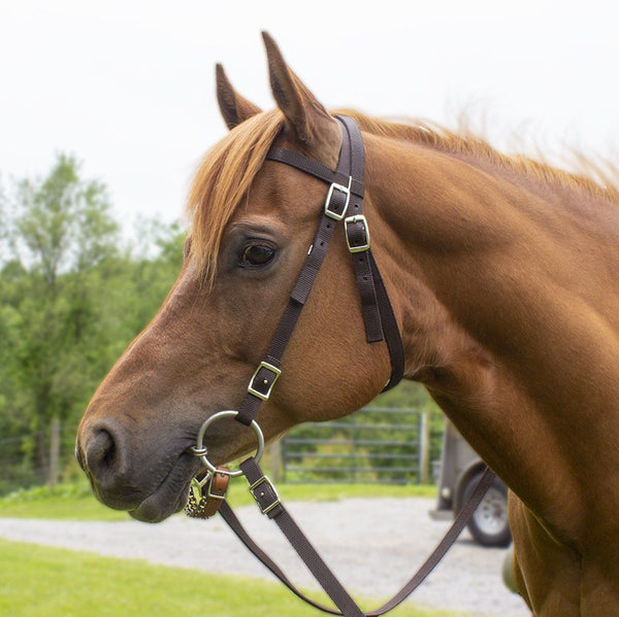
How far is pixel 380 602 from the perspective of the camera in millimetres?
6844

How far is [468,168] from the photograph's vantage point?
245 cm

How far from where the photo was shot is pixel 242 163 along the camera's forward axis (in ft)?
7.16

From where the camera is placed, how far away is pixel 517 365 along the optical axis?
2275 mm

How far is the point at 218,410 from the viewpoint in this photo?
2.12 meters

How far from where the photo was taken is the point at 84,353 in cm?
2366

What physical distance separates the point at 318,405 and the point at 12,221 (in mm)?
23815

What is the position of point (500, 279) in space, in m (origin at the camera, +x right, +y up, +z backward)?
(0.60, 0.09, -2.27)

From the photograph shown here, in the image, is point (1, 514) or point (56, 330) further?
point (56, 330)

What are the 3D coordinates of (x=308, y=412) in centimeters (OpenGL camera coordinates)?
(0, -32, -219)

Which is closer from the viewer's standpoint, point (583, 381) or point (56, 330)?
point (583, 381)

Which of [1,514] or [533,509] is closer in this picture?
[533,509]

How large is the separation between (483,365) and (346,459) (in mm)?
20783

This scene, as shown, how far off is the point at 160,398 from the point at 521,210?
1.31 m

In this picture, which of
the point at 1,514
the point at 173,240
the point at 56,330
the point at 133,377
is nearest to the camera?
the point at 133,377

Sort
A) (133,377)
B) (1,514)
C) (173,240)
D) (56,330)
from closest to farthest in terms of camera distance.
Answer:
1. (133,377)
2. (1,514)
3. (56,330)
4. (173,240)

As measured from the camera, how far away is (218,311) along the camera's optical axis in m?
2.13

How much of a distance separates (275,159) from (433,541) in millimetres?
9751

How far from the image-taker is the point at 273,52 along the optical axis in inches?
81.1

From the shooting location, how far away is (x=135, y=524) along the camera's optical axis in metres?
12.7

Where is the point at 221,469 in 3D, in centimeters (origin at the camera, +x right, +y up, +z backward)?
(-27, -49, -218)

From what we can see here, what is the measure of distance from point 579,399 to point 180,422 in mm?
1212

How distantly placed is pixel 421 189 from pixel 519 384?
693mm
